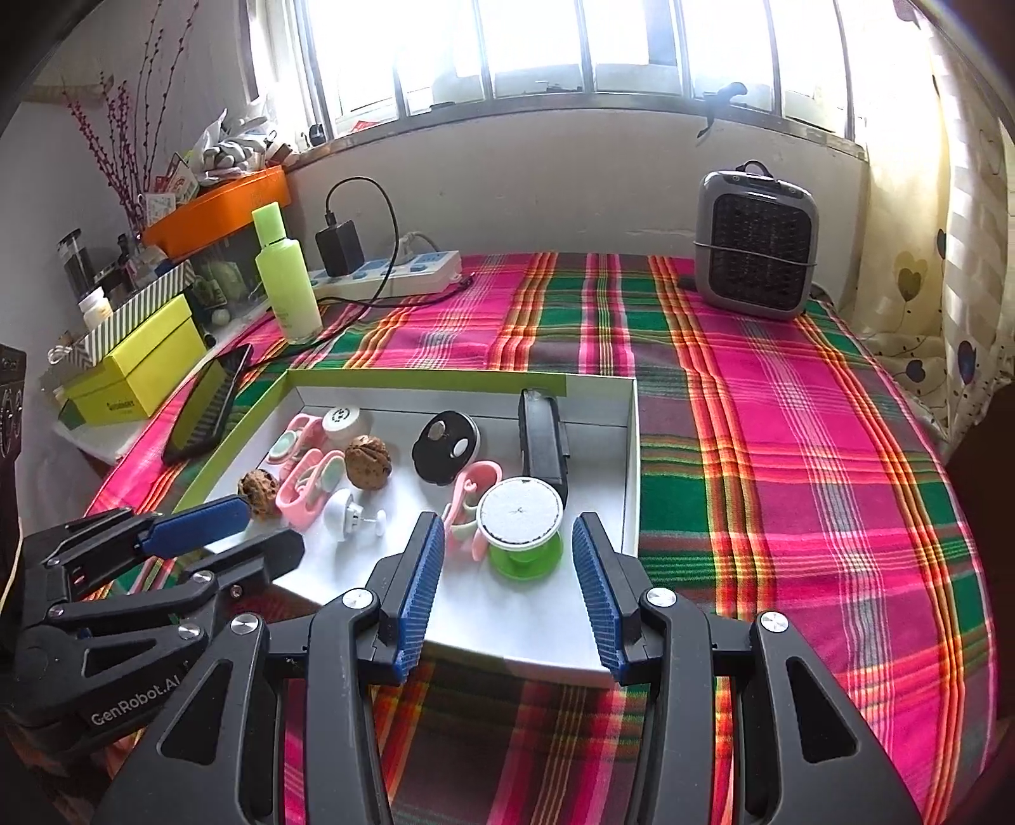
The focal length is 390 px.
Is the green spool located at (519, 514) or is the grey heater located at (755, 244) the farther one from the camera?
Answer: grey heater
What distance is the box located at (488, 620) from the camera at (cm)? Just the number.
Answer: 14.9
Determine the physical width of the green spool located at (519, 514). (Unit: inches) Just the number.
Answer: 1.2
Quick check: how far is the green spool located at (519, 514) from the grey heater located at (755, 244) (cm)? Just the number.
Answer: 30.5
